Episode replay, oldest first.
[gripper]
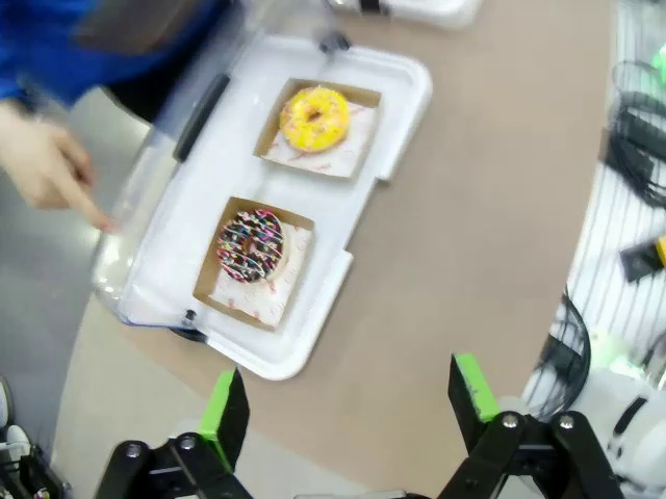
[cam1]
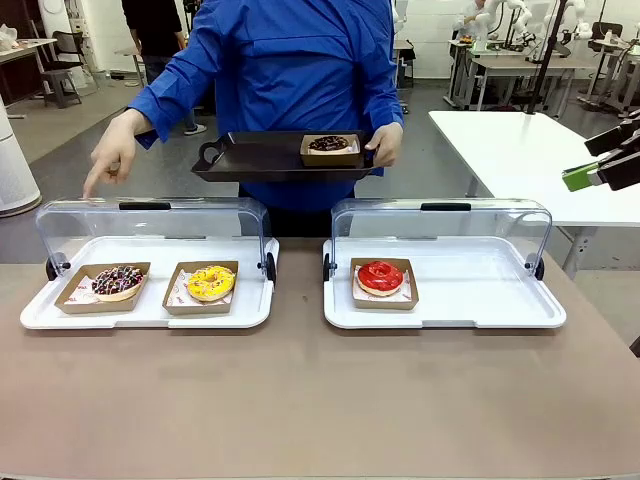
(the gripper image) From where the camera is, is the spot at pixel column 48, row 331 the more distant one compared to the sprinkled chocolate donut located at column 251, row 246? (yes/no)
yes
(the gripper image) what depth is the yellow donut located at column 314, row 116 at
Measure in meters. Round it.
0.48 m
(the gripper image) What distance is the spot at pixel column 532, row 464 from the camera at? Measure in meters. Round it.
0.09 m
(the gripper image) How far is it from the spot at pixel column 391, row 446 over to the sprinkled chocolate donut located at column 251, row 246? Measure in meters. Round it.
0.30 m
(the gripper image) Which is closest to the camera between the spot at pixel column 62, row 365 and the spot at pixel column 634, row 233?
the spot at pixel column 634, row 233
